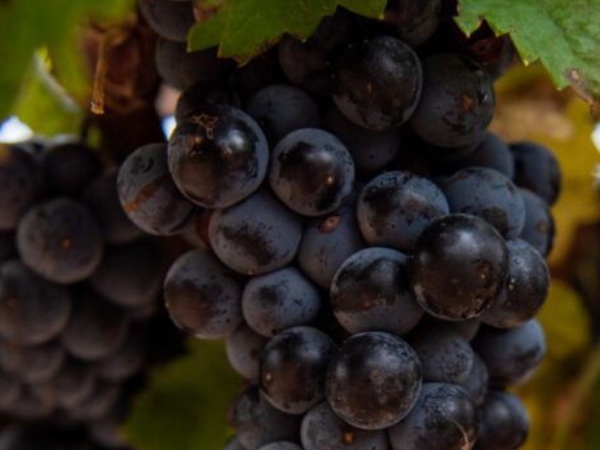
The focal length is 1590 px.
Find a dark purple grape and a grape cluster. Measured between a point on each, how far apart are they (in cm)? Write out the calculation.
Dark purple grape: pixel (458, 267), depth ≈ 24.6 cm
Grape cluster: pixel (344, 380), depth ≈ 24.9 cm
Difference across the image ≈ 2.5 cm
Depth difference = 24.9 − 24.6 = 0.3 cm
Straight-line distance = √(difference across the image² + depth difference²) = √(2.5² + 0.3²) = 2.5 cm
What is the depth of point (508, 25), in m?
0.265
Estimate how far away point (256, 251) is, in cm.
25.8
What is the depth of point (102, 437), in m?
0.345
